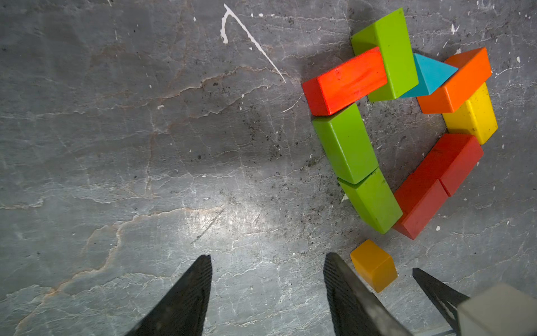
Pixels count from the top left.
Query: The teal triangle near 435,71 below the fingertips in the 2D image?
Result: Nope.
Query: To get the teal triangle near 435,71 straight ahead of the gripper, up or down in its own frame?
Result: up
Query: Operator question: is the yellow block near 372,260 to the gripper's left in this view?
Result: Nope.
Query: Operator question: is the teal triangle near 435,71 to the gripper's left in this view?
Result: Nope.
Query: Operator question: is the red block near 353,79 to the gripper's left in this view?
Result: Nope.
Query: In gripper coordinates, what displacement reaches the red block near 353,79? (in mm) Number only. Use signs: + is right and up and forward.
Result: [67, 75, 95]
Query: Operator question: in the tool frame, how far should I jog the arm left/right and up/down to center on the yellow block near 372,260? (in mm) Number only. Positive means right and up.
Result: [109, -87]
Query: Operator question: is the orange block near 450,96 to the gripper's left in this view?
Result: Nope.
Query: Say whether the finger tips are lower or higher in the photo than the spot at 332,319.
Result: Higher.
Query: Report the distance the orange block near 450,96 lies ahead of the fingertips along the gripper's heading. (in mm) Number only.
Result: 122
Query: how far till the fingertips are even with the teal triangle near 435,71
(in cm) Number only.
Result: 12.1
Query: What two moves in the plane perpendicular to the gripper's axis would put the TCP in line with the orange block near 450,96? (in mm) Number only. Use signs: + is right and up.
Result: [173, 60]
